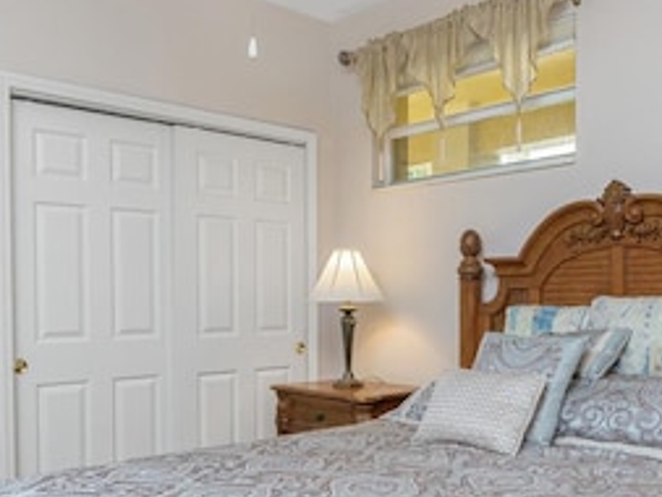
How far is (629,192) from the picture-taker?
2805mm

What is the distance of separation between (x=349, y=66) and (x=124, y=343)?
1966 mm

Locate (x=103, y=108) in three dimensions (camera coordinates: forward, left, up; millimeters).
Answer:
(3766, 1014, 627)

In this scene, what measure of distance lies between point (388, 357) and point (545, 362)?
5.69 ft

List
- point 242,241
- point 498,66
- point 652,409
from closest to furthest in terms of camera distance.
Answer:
1. point 652,409
2. point 498,66
3. point 242,241

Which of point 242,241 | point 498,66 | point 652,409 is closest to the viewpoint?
point 652,409

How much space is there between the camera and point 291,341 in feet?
14.1

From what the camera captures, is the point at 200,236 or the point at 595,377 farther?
the point at 200,236

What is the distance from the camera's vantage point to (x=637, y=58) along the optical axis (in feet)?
9.53

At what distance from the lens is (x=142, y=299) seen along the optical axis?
3.83 meters

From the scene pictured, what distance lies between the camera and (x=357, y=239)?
4.31 metres

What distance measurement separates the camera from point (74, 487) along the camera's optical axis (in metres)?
1.86

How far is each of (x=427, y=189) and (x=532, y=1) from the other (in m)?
1.04

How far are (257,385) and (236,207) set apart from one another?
3.18 feet

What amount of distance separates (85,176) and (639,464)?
281 centimetres

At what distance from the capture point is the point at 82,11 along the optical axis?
3.71 meters

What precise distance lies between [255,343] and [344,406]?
0.91 meters

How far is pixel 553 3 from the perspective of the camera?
3.22 metres

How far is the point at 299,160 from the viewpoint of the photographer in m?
4.40

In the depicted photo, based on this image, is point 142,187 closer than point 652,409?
No

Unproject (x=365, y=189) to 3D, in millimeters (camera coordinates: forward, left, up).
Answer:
(4267, -219, 317)

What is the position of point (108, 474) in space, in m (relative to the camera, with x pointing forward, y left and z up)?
(2.01, 0.56, -0.59)

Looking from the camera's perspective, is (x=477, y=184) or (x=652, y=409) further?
(x=477, y=184)
